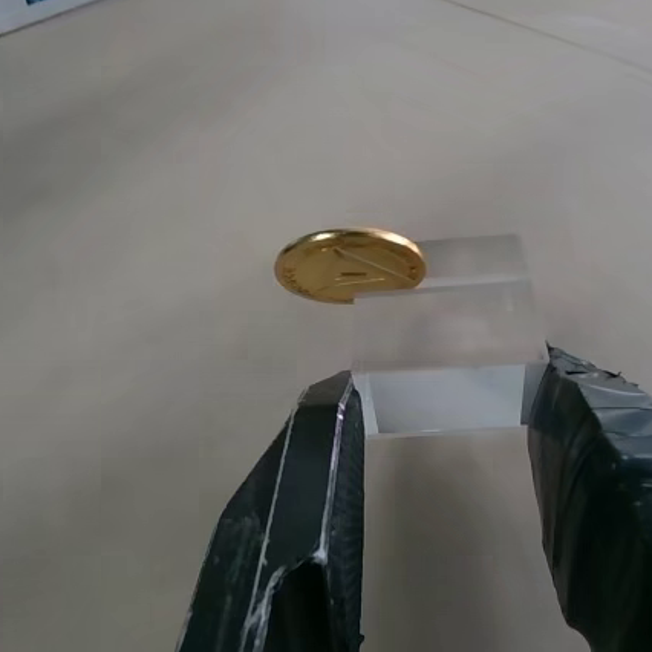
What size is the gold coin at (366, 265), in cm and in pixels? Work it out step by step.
Physical span ≈ 2.6 cm
Endpoints: (276, 265), (424, 265)
Span in pixels = 424 - 276 = 148 px
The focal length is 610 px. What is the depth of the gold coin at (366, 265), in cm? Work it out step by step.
Depth = focal length × physical span / span in pixels = 610 × 2.6 / 148 = 10.7 cm
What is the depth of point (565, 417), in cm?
8.0
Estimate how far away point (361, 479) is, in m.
0.088
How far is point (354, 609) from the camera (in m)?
0.071
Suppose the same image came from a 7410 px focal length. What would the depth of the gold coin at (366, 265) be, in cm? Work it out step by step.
Depth = focal length × physical span / span in pixels = 7410 × 2.6 / 148 = 130.2 cm
